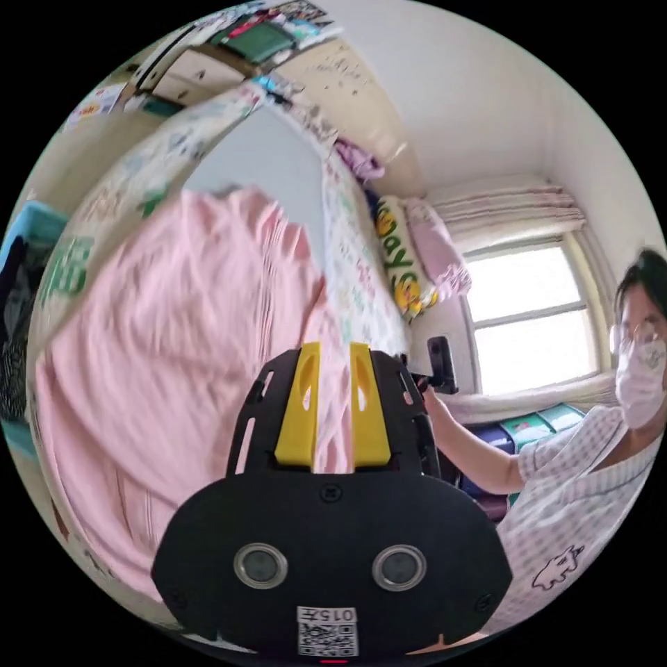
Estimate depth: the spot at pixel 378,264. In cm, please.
130.7
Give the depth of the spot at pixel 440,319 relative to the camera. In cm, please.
176.3
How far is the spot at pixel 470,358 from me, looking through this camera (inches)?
63.3
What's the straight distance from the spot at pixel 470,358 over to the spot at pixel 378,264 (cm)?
125.7
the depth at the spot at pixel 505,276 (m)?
1.621
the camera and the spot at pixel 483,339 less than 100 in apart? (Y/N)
Y.
